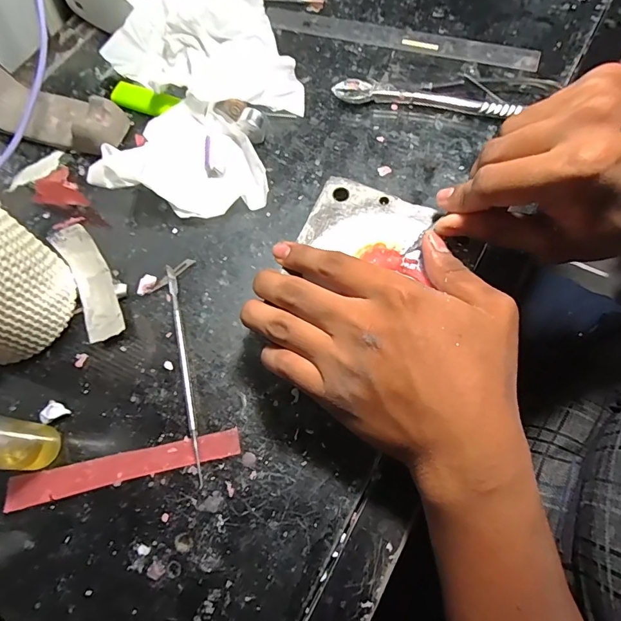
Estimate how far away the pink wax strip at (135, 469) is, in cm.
27.0
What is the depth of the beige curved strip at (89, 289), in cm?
29.9
